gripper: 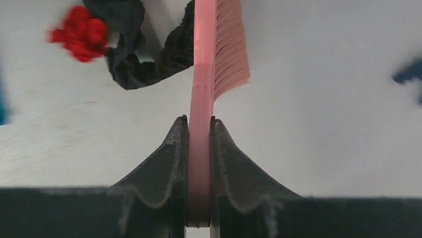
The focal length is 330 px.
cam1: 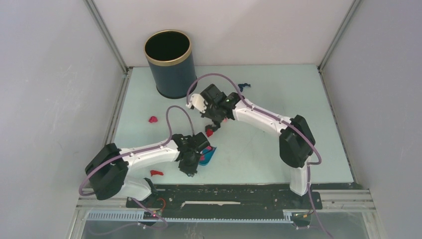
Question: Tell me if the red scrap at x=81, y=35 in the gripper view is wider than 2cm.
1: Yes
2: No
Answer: 1

